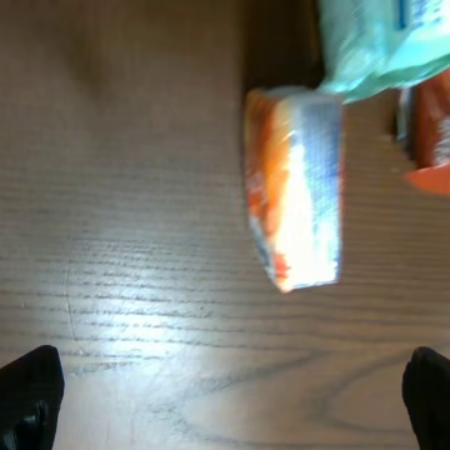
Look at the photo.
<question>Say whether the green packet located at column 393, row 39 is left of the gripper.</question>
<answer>No.</answer>
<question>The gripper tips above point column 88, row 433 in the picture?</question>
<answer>Yes.</answer>
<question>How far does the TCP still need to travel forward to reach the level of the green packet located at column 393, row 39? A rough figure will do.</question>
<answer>Approx. 4 inches.</answer>
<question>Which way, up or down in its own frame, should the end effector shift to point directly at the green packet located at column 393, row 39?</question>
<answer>Up.</answer>
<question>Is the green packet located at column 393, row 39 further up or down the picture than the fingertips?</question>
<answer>Up.</answer>
